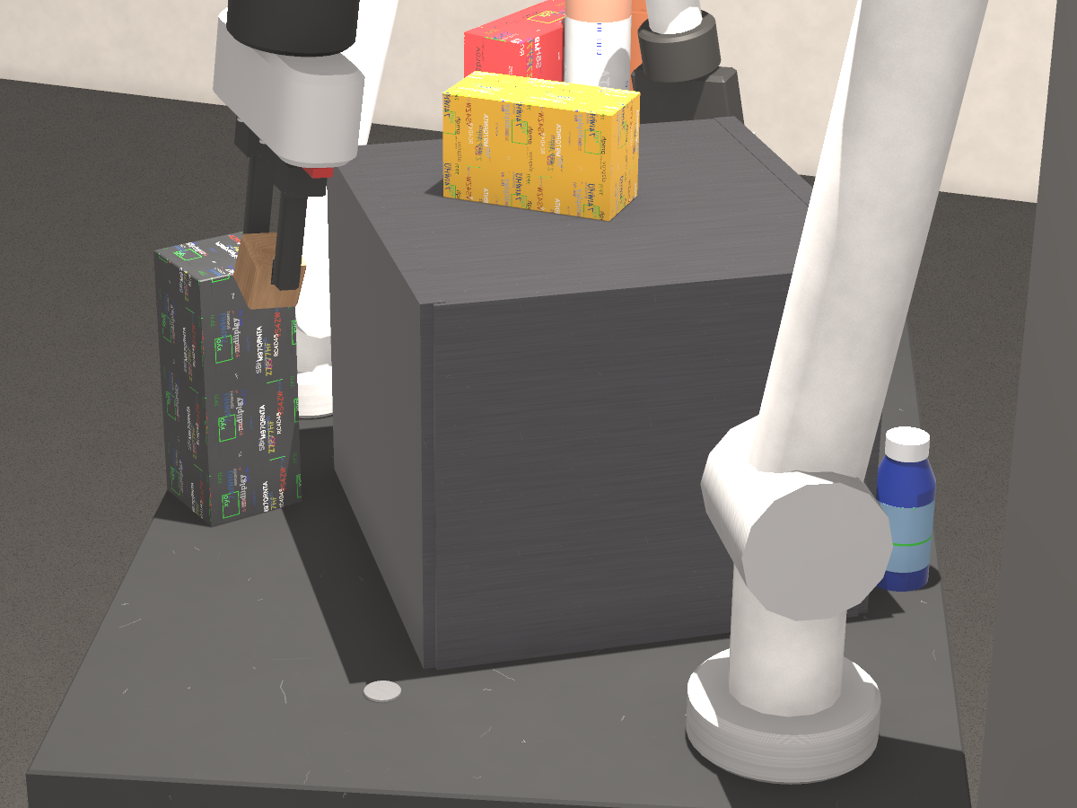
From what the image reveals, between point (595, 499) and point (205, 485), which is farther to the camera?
point (205, 485)

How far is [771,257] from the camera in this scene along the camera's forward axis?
1.607m

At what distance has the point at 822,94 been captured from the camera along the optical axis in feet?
16.944

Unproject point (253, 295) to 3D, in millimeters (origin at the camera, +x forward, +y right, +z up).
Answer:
(1361, -156, 59)

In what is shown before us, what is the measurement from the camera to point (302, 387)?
77.65 inches

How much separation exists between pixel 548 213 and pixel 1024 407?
986 mm

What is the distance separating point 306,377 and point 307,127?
2.341ft

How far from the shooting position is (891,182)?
54.48 inches

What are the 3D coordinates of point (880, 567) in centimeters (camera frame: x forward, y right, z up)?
(146.8, 20.2, -9.7)

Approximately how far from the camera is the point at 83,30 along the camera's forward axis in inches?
223.92

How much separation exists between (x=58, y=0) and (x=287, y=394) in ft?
13.374

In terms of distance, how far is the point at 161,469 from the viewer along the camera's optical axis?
3932mm

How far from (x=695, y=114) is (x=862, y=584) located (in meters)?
0.762

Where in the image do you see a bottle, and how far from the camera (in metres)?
[907, 506], 1.709 metres

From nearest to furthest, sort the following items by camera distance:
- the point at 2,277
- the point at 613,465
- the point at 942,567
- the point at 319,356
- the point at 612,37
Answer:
the point at 613,465
the point at 319,356
the point at 612,37
the point at 942,567
the point at 2,277

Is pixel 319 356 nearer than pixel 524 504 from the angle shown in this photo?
No

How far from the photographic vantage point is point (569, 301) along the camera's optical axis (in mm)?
1549

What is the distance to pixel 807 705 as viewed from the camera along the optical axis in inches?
59.72
